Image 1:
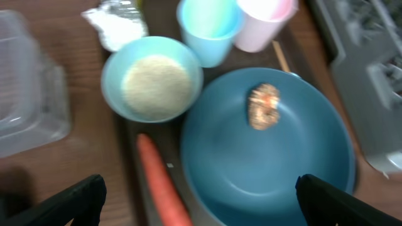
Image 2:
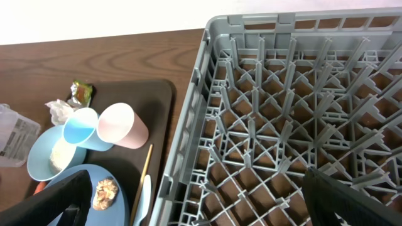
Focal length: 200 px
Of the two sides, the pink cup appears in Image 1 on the right.
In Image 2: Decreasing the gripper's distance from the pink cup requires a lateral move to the left.
